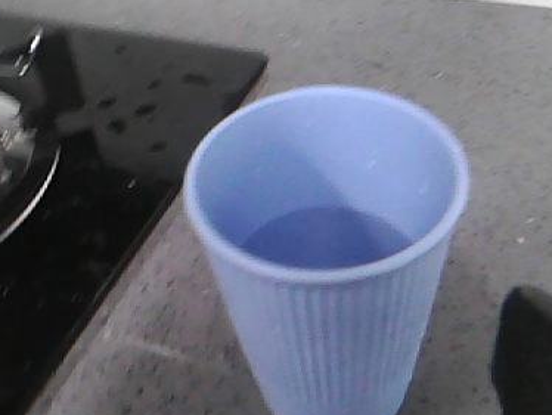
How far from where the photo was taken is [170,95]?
0.425 metres

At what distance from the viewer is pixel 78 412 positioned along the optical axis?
0.287 m

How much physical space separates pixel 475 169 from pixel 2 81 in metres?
0.280

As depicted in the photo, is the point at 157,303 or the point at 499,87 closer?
the point at 157,303

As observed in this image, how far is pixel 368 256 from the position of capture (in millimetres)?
278

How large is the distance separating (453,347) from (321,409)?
76 mm

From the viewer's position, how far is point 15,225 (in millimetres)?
351

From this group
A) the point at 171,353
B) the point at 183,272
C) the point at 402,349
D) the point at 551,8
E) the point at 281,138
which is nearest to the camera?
the point at 402,349

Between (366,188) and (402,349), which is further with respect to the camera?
(366,188)

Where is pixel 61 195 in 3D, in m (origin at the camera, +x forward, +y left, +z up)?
(0.370, 0.111, 0.006)

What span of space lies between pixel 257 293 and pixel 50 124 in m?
0.241

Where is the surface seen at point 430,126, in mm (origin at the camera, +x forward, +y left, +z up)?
(236, -50, 26)

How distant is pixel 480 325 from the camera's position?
0.304 m

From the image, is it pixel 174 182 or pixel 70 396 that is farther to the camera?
pixel 174 182

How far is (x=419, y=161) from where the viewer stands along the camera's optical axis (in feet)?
0.789

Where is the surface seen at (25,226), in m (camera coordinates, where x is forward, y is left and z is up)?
(0.356, 0.124, -0.010)

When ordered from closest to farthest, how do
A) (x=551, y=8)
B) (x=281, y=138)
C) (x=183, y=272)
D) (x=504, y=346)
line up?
(x=504, y=346) < (x=281, y=138) < (x=183, y=272) < (x=551, y=8)

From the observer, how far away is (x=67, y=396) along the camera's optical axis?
292 mm

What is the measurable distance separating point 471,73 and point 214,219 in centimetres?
24.9

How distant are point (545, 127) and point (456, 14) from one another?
12.0cm

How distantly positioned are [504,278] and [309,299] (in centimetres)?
15.2

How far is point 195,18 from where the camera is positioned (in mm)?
496

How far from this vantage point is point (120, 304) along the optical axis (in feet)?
1.060
